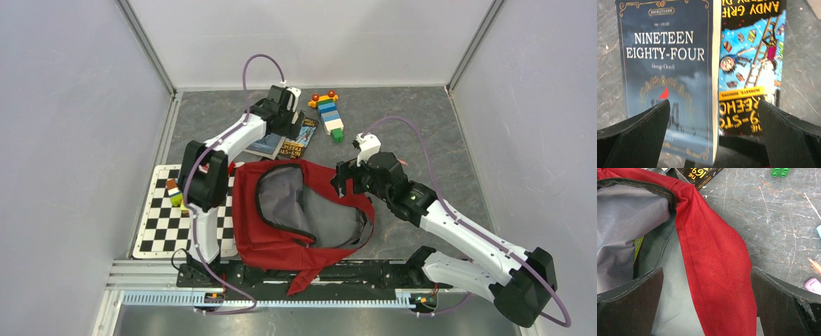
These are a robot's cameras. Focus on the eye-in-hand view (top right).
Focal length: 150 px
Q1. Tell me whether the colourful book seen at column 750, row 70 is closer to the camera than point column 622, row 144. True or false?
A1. false

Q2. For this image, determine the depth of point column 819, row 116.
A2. Depth: 0.211 m.

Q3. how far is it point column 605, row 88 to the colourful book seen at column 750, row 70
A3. That's roughly 0.229 m.

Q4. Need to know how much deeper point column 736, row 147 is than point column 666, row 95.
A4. About 0.034 m further away.

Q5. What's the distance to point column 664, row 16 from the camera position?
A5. It's roughly 0.183 m from the lens.

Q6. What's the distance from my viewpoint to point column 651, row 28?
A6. 0.194 m from the camera.

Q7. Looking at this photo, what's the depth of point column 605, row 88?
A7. 0.251 m or so.

